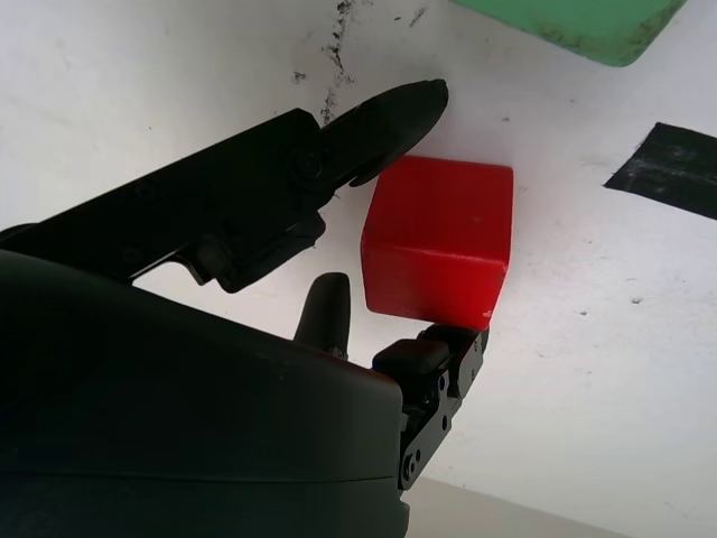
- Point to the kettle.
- I don't see any kettle in this image.
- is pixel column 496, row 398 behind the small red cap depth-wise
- I can't see the small red cap here.
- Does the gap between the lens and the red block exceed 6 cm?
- Yes.
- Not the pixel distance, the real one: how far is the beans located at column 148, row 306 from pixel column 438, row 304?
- I don't see any beans in this image.
